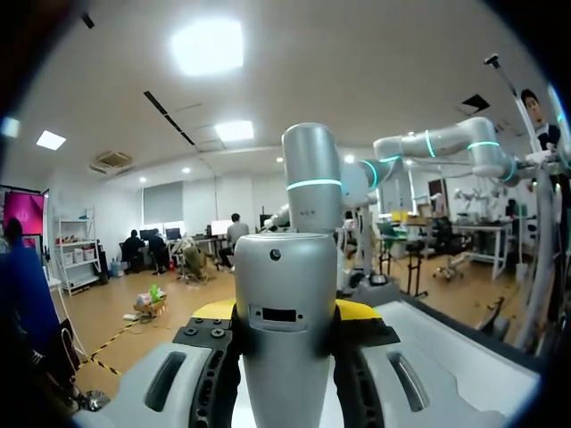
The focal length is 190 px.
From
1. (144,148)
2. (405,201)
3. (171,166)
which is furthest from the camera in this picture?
(405,201)

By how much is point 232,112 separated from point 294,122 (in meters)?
1.07

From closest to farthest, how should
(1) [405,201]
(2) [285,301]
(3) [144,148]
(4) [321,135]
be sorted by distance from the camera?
1. (2) [285,301]
2. (4) [321,135]
3. (3) [144,148]
4. (1) [405,201]

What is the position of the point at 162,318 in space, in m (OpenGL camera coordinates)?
(-1.548, -1.195, -1.681)

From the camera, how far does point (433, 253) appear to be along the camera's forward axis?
3.19 meters

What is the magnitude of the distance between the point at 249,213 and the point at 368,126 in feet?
11.08

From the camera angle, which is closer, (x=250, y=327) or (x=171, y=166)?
(x=250, y=327)

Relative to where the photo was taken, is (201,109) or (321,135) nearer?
(321,135)

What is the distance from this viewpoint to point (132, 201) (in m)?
3.95

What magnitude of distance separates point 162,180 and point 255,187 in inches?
104.62

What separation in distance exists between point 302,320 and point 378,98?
9.722ft

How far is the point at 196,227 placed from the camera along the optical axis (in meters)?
4.40

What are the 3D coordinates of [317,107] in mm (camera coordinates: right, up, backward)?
(398, 1671, -2409)

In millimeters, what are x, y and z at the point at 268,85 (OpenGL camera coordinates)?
(-262, 1615, -1817)

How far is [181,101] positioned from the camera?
1.71 metres

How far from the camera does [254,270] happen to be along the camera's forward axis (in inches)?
2.98

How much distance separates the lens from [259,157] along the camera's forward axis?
13.352 feet

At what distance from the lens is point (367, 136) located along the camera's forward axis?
3.45m

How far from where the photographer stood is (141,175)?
3.49 metres

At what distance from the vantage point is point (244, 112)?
2374 millimetres

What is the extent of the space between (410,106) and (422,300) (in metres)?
2.78

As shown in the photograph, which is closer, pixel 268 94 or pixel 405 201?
pixel 268 94

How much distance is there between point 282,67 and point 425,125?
2.91m
